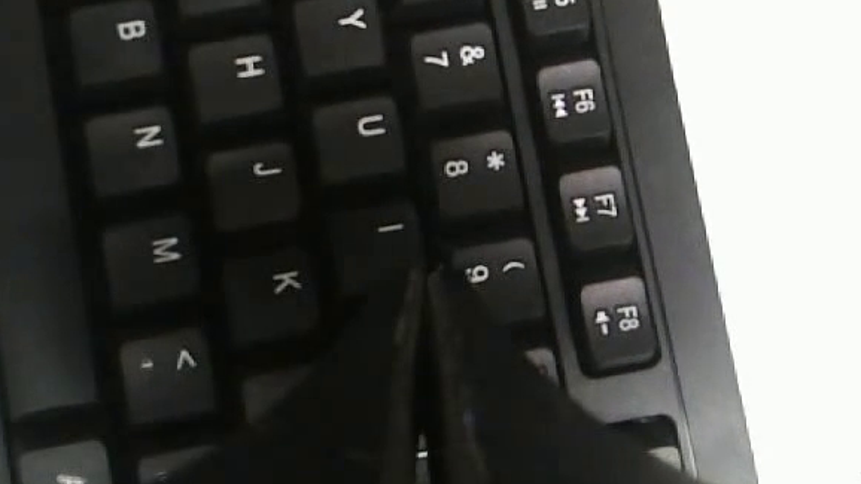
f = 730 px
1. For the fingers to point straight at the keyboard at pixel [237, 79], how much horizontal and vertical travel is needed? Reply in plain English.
Translate 3.2 cm to the left and 4.1 cm up.
